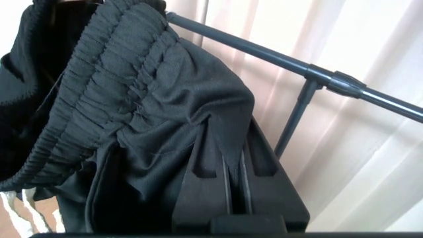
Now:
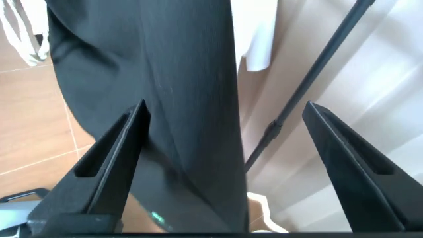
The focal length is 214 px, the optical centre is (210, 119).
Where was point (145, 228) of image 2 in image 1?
out of view
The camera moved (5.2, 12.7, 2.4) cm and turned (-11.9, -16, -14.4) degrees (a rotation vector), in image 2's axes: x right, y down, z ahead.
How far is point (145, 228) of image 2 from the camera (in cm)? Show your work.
Same point in image 1: out of view, so can't triangulate
Depth ≈ 103.5 cm
